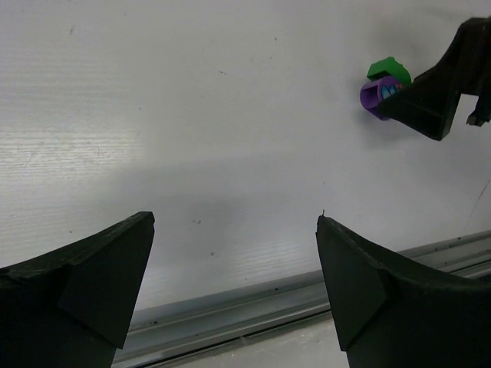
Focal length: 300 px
Input: Which sideways direction should the gripper take to line up with the purple lego near (x=379, y=90)?
Output: right
Input: Is the gripper situated to the left of the green lego near (x=387, y=67)? Return a boolean.
Output: true
